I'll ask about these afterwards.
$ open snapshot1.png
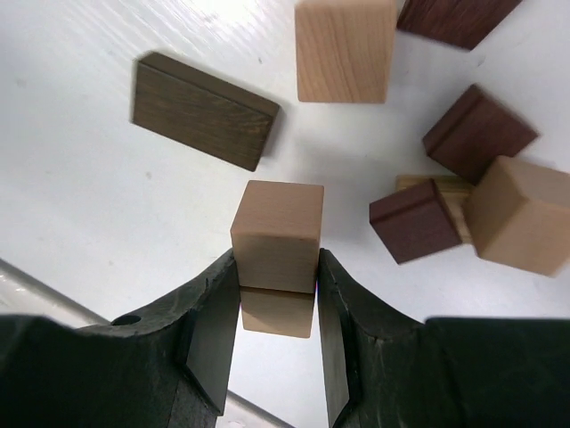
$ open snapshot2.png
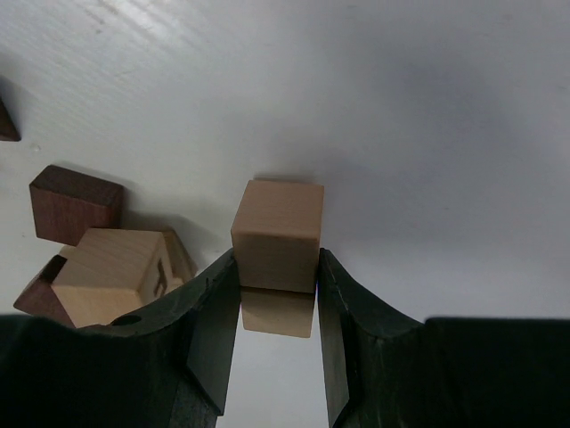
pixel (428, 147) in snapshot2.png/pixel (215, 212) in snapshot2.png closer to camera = pixel (428, 147) in snapshot2.png
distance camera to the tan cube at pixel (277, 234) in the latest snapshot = 4.6 in
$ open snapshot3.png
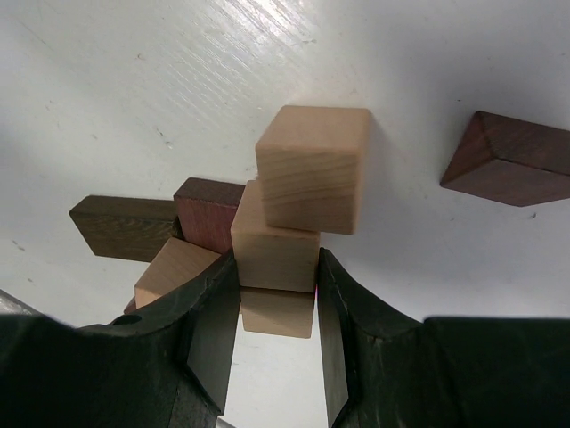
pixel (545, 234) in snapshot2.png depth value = 6.3 in
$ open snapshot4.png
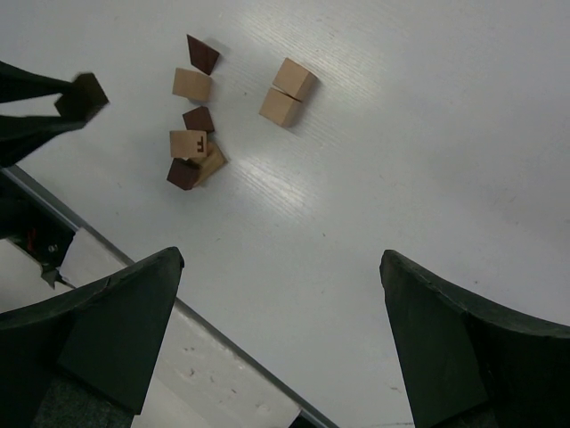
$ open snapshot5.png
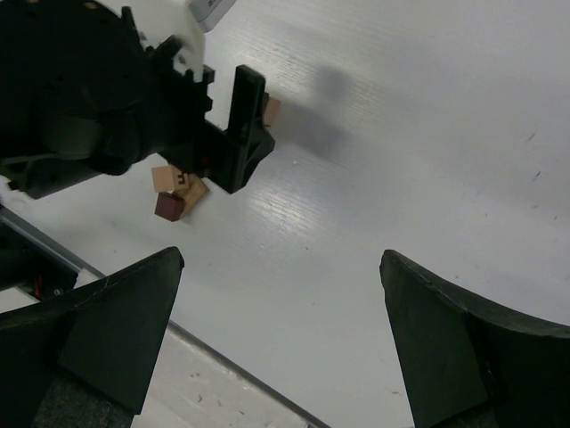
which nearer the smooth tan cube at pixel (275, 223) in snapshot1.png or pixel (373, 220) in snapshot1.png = the smooth tan cube at pixel (275, 223) in snapshot1.png
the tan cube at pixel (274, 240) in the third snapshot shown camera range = 4.6 in
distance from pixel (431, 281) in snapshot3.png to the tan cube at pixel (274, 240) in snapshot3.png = 3.1 in
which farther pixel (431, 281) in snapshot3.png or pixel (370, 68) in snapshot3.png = pixel (431, 281) in snapshot3.png
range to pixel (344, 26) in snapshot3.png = 3.9 in
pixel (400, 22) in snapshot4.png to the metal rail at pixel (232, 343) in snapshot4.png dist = 16.7 in
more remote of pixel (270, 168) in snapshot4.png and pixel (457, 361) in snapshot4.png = pixel (270, 168) in snapshot4.png
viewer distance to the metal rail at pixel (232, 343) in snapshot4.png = 18.2 in
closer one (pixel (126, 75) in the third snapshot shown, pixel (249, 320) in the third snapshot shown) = pixel (126, 75) in the third snapshot shown
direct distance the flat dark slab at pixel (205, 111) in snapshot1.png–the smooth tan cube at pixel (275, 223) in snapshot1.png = 2.4 in
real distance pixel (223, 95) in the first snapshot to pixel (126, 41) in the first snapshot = 1.9 in
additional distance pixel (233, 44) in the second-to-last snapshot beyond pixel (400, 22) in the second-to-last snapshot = 2.2 in
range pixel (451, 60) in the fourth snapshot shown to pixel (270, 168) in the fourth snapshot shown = 8.4 in
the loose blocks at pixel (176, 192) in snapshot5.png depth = 17.2 in
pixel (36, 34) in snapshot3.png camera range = 5.0 in
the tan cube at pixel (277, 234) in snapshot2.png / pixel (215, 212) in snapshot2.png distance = 1.9 in
